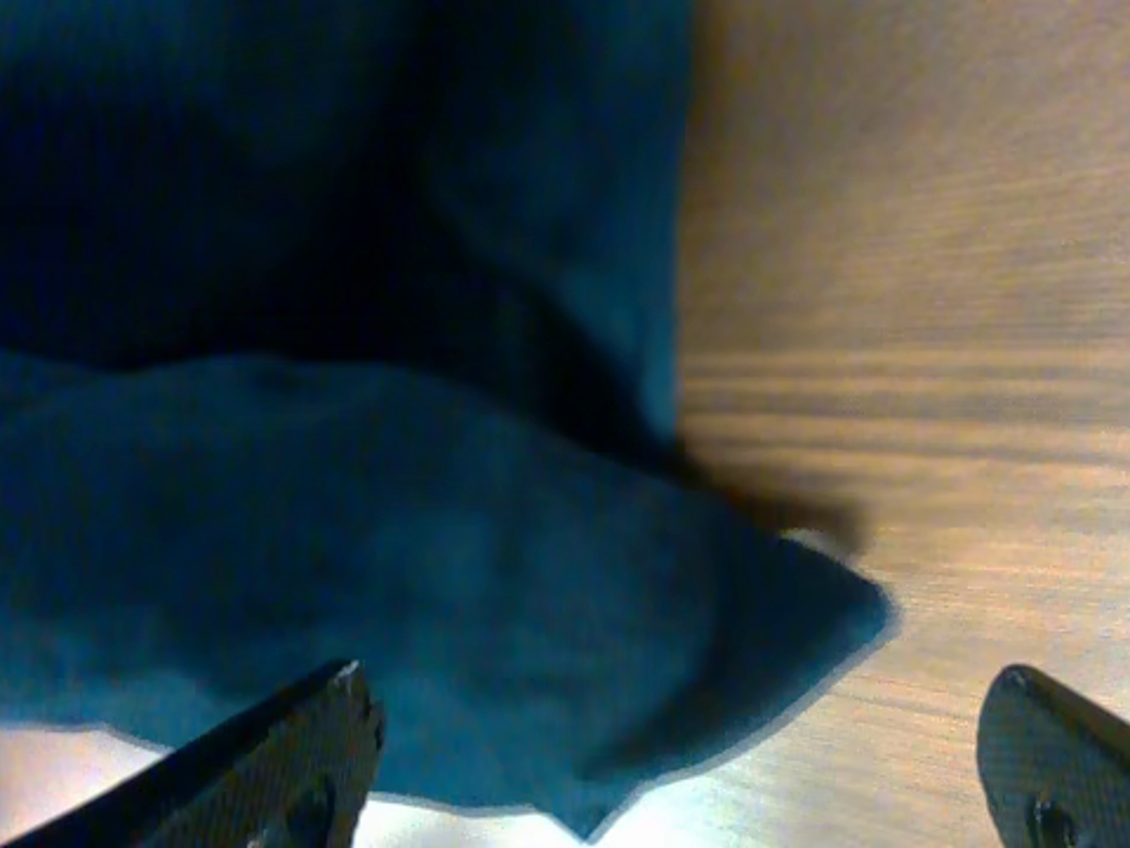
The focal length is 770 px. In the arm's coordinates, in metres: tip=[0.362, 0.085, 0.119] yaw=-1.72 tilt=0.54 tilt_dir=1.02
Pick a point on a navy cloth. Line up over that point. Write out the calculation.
Navy cloth: at (316, 531)
Spot straight below the gripper: (911, 461)
Offset right in the image ≈ -0.101 m
Offset up in the image ≈ -0.005 m
Image right, in the arm's axes = (cos(yaw), sin(yaw)) = (cos(-1.72), sin(-1.72)) = (-0.149, -0.989)
Image up, in the arm's axes = (-sin(yaw), cos(yaw)) = (0.989, -0.149)
Move = offset right × image right + offset up × image up = -0.101 × (-0.149, -0.989) + (-0.005) × (0.989, -0.149) = (0.010, 0.101) m
Target = tip + move = (0.362, 0.085) + (0.010, 0.101) = (0.372, 0.186) m
Distance to move = √(0.010² + 0.101²) = 0.101 m
Already lined up (within 0.02 m)? 0.101 ≥ 0.02, so no
